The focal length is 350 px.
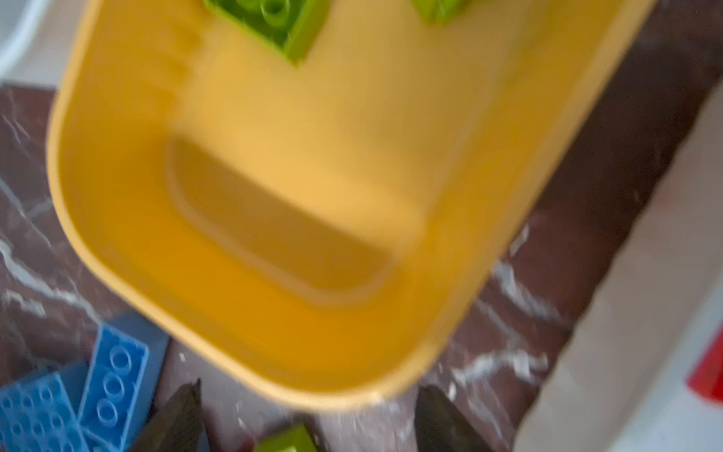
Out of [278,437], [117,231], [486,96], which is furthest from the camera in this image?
[278,437]

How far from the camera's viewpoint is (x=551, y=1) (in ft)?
0.51

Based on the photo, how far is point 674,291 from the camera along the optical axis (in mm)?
128

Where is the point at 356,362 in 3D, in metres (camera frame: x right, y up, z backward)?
(-0.003, -0.047, -0.138)

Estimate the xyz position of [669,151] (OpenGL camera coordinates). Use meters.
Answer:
(0.126, 0.030, -0.170)

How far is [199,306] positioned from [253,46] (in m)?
0.12

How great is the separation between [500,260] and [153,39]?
0.607 feet

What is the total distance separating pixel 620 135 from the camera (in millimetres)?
170

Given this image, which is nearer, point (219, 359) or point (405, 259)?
point (219, 359)

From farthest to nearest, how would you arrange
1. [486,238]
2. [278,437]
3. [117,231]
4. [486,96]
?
[278,437]
[486,96]
[117,231]
[486,238]

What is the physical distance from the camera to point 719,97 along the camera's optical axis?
0.504 ft

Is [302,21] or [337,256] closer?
[302,21]

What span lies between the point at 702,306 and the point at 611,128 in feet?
0.27

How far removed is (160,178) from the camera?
17.1cm

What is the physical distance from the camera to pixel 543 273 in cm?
18.1

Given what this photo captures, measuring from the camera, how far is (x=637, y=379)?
125mm

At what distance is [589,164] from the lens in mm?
173

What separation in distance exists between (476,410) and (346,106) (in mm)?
154

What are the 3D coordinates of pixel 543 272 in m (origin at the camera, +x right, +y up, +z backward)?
(0.081, -0.019, -0.181)

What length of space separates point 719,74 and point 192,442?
8.89 inches

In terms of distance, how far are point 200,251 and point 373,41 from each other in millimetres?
127

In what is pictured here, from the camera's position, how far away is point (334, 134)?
173mm
